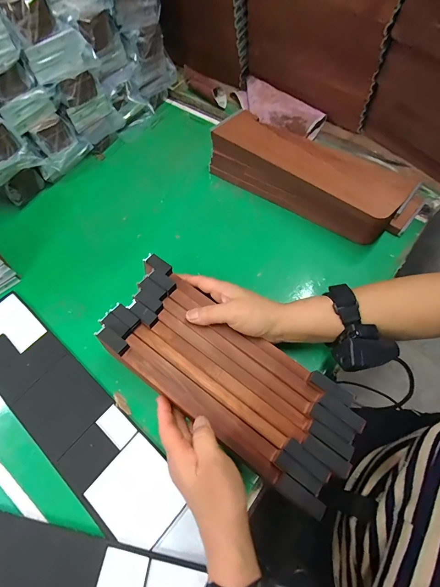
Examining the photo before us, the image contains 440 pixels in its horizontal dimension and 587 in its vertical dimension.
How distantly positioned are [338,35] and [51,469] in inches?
27.60

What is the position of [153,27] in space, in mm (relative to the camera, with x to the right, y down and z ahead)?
(-114, -455, 515)

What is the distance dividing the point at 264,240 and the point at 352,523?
37.8cm

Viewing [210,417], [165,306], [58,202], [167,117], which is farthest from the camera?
[167,117]

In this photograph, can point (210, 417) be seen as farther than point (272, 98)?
No

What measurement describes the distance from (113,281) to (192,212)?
176 mm

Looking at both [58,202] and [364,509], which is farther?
[58,202]

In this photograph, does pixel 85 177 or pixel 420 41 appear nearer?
pixel 420 41

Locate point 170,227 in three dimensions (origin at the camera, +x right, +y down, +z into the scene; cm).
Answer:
(-8.4, -11.1, 50.7)

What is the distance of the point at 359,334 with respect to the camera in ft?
1.077

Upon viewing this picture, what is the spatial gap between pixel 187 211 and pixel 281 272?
0.637 ft

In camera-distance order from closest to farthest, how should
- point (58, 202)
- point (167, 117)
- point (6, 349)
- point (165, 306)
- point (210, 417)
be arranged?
point (210, 417), point (165, 306), point (6, 349), point (58, 202), point (167, 117)

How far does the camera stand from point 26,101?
0.459m

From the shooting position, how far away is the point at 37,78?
17.68 inches

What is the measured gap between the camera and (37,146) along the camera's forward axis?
19.77 inches

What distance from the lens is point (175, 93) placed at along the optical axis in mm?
638

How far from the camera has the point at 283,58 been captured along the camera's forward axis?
1.730 ft

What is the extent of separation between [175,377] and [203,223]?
0.267 meters

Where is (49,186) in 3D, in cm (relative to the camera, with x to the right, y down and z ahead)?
(-31.9, -19.9, 56.2)

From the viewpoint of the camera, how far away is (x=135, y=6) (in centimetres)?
49.2

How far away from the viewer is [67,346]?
1.391ft

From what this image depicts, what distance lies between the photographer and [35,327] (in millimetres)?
436

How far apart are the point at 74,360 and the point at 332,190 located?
430 mm
